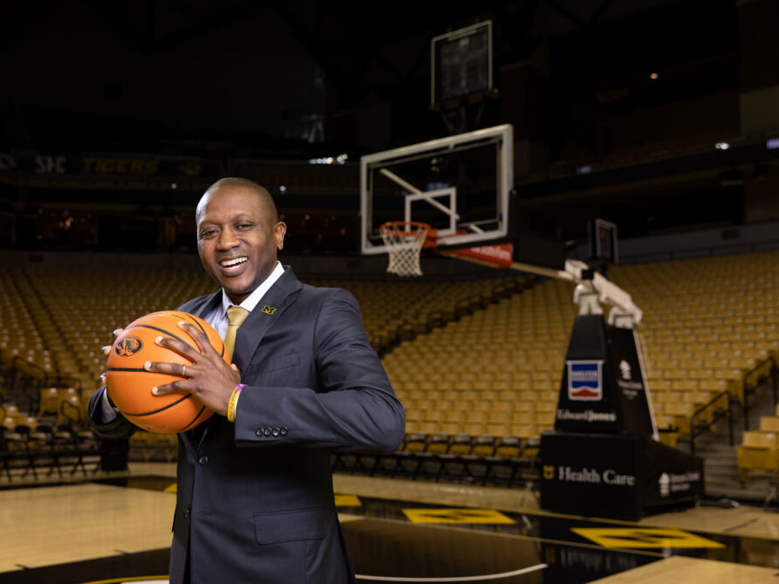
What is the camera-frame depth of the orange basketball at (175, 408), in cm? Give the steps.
Edge pixels: (106, 361), (230, 361)
Physical span across the view ≈ 26.6 cm
Span in pixels = 230 - 106 = 124 px
Focal length ≈ 760 px
Distance from the camera = focal length * physical span / span in pixels = 760 * 26.6 / 124 = 163.0 cm
